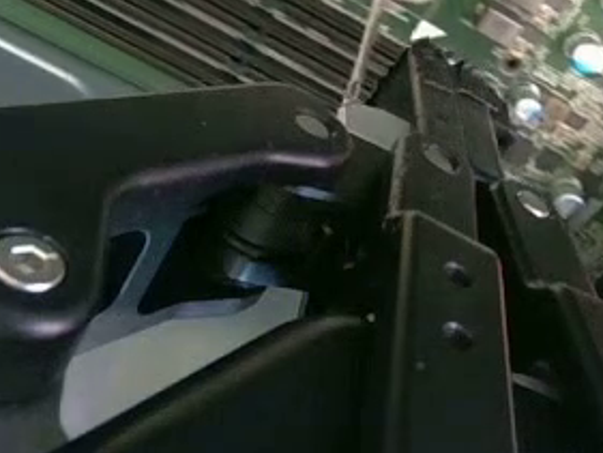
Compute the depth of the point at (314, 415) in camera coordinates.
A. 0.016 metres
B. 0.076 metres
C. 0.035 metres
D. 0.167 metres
B.

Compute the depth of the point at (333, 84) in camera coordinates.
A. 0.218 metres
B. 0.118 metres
A.

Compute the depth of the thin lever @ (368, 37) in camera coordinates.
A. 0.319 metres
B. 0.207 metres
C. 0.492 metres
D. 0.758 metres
B.

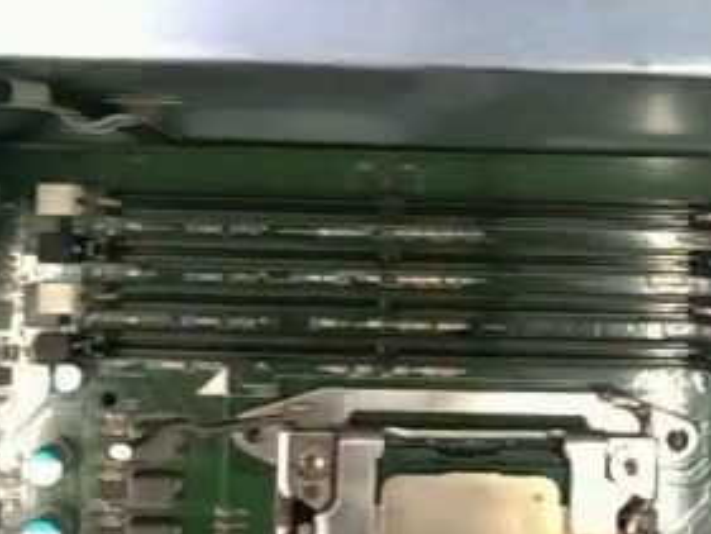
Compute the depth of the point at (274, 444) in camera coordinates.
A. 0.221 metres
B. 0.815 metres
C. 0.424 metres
A.

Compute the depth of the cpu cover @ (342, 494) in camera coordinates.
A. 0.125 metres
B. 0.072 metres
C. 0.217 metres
C.

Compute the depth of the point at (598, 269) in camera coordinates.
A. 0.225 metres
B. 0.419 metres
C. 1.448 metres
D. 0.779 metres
A.

